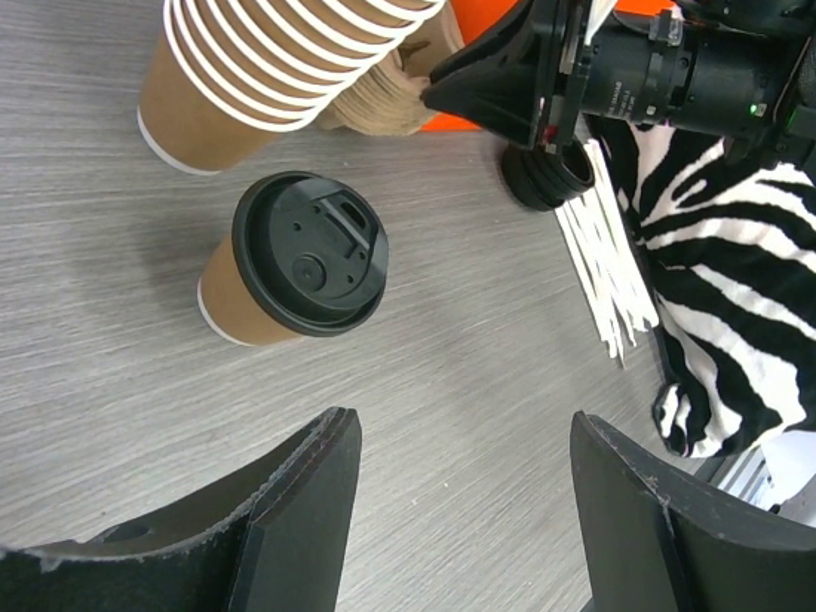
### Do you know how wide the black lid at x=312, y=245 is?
about 8.1 cm

